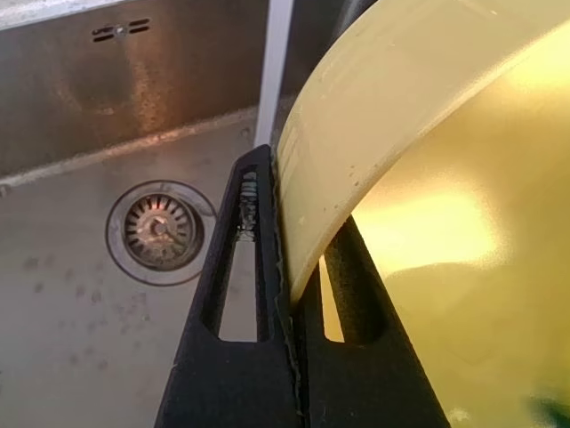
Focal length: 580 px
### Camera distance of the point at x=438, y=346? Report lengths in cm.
~16.9 centimeters

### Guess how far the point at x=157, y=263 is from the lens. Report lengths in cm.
~58.8 centimeters

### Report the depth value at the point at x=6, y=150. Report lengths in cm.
~51.2 centimeters

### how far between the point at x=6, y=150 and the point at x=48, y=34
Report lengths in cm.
~14.0 centimeters

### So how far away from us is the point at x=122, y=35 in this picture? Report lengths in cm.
~46.3 centimeters

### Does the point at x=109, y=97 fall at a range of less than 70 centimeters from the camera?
yes

